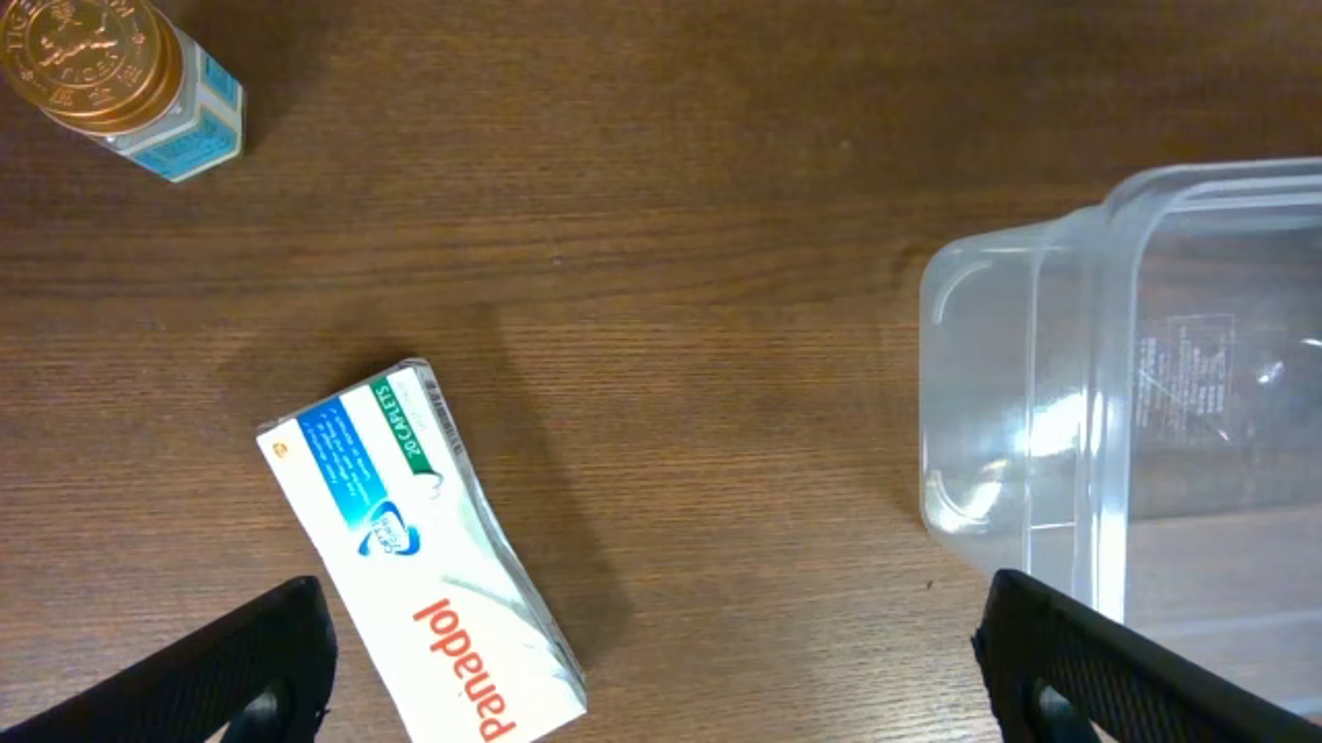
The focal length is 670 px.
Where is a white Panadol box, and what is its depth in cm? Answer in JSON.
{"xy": [364, 453], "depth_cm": 19.1}
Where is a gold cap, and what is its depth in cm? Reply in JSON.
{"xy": [89, 52], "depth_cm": 17.0}
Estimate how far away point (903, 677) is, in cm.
24.9
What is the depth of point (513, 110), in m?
0.237
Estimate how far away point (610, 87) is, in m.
0.242
